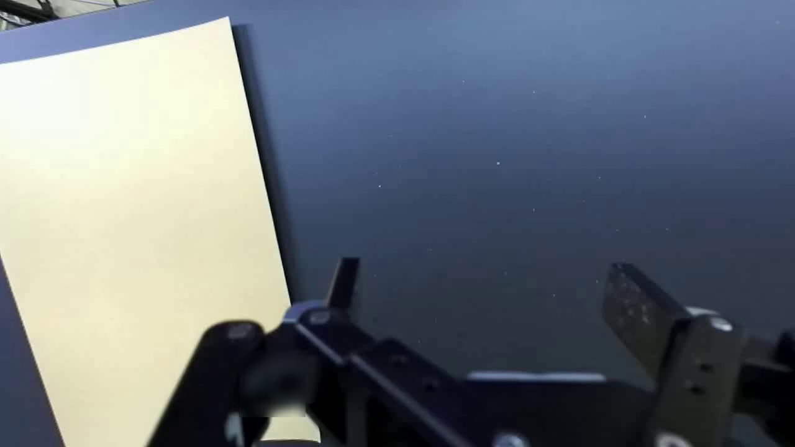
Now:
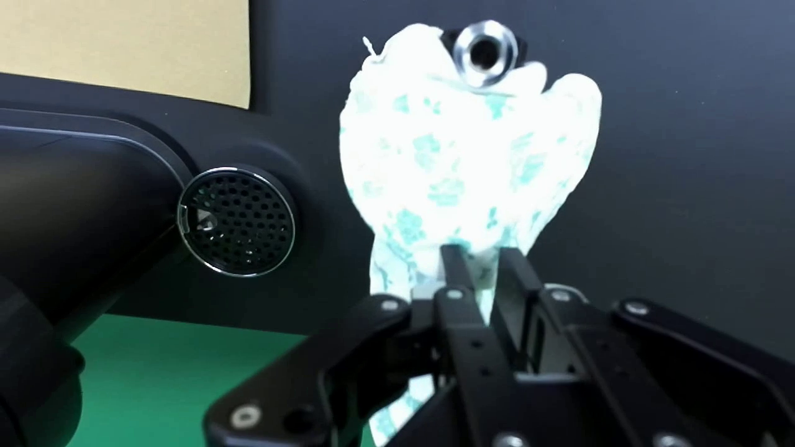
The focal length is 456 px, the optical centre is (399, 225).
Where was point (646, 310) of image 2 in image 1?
on the gripper
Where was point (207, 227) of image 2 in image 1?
out of view
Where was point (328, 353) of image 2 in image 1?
on the gripper
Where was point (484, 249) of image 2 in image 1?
out of view
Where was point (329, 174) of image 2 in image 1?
out of view
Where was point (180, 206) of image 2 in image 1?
out of view
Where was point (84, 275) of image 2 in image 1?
out of view
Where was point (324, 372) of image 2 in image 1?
on the gripper
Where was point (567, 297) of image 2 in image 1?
on the gripper
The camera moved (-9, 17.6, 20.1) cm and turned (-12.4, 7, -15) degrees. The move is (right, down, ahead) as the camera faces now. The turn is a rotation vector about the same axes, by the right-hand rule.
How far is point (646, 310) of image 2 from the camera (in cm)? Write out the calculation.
Match in image 1: it moves with the camera, so can't triangulate
Estimated depth ≈ 11.9 cm
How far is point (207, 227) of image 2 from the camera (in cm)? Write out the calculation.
Match in image 1: out of view, so can't triangulate
Estimated depth ≈ 35.7 cm
